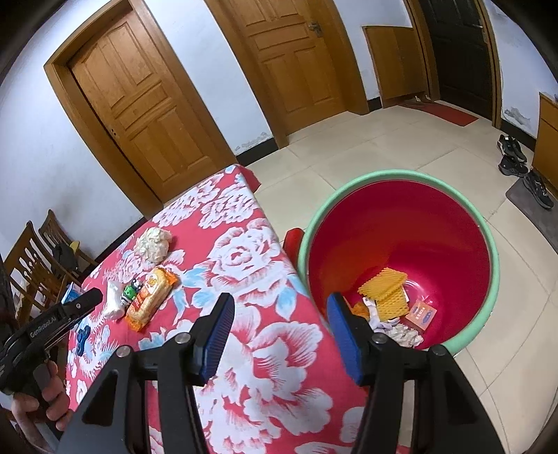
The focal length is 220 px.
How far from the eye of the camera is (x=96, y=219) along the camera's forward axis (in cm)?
147.5

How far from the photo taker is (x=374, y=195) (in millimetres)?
283

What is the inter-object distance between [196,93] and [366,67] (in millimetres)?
1478

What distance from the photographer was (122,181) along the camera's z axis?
140.4 cm

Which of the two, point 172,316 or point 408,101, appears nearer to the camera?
point 172,316

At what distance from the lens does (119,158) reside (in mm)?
1388

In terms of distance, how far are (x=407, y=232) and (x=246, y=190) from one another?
27.2 cm

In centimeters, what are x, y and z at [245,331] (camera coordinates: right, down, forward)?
(-3.0, 7.8, 17.5)

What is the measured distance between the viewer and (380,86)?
1.460 metres

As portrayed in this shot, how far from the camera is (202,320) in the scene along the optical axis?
90 millimetres

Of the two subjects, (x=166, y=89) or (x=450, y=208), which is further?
(x=166, y=89)

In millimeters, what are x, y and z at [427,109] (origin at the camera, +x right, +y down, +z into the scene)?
(1410, -1272, 1389)

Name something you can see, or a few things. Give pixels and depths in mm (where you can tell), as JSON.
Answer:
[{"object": "orange snack wrapper", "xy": [150, 297], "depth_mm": 226}, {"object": "crumpled paper ball", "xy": [153, 244], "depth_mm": 278}, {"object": "clear plastic bag", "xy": [113, 300]}, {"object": "yellow foam net", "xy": [383, 290]}]

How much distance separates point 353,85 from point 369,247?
1.888 metres

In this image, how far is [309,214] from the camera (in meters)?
1.070

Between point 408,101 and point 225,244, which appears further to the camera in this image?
point 408,101

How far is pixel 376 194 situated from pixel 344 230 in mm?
73

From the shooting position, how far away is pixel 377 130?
1381mm
